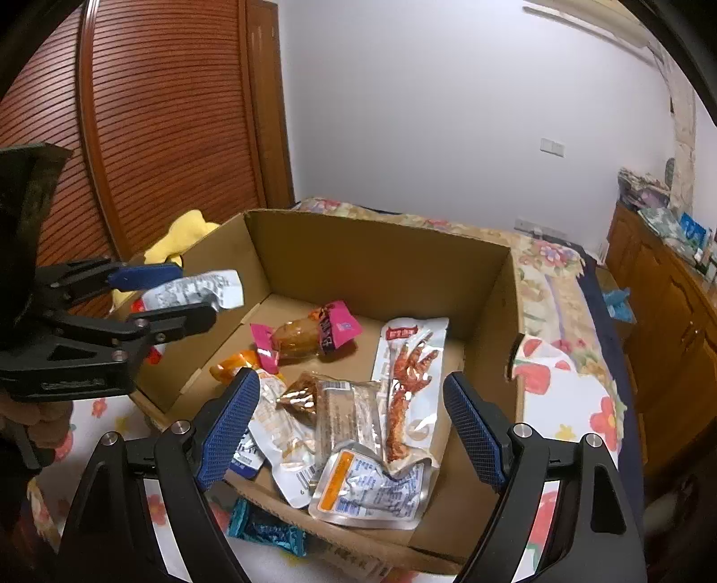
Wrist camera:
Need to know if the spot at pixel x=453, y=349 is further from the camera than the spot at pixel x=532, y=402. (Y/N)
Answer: Y.
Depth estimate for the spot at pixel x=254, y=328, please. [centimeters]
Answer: 28.2
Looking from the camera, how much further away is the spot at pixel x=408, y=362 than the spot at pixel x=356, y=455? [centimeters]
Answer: 8.1
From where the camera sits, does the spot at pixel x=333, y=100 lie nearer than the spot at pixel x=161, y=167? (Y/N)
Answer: N.
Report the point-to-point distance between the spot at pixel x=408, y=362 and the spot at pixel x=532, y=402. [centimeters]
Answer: 13.9
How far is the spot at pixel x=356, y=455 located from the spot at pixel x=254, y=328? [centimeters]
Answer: 17.4
